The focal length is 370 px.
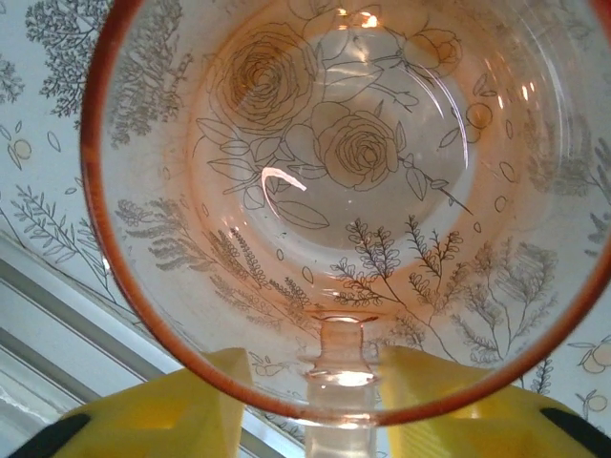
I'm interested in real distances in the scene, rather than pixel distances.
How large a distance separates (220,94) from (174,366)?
4.47 inches

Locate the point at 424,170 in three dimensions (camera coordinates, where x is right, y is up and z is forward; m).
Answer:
(0.041, 0.021, 0.131)

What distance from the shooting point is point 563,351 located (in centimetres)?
13.9

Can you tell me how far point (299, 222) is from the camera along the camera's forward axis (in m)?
0.14

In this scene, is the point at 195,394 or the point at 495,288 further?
the point at 495,288

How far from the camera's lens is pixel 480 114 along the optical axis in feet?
0.41

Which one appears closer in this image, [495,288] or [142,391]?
[142,391]

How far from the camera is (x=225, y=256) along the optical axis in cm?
14.6

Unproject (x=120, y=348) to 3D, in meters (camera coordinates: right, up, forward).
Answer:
(-0.081, -0.052, 0.160)

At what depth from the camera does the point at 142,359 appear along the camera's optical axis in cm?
16.0

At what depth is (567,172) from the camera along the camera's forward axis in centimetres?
12.6

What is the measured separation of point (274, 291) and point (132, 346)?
6.9 centimetres

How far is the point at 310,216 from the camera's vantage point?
0.455ft

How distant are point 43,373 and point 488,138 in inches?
8.27

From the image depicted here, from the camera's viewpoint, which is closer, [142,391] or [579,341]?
[142,391]

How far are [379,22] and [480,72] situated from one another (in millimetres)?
37

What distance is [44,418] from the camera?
0.17 metres
